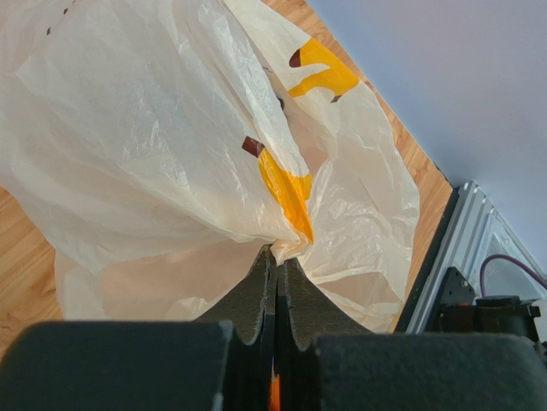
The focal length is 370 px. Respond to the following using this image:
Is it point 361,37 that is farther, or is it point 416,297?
point 361,37

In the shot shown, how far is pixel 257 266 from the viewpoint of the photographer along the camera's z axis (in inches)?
4.69

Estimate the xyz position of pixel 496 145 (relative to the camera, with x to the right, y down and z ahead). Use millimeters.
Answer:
(395, -106, 646)

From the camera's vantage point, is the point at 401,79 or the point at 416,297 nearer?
the point at 416,297

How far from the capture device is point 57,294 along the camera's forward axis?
307mm

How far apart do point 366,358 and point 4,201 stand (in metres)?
0.368

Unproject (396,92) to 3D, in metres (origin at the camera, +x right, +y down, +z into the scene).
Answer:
(0.222, -0.202, 0.662)

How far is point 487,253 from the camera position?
2.239 feet

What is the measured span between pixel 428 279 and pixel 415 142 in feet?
0.794

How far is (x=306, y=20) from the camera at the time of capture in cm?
58.5

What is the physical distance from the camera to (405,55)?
1.998 feet

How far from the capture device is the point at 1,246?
0.304 metres

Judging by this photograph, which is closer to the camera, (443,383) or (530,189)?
(443,383)

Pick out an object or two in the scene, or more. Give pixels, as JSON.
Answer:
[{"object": "bag", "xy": [149, 154]}]

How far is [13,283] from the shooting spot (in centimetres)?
30.2

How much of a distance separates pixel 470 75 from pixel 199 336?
2.196ft

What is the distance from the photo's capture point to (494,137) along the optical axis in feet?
2.085

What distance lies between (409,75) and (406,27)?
0.080m
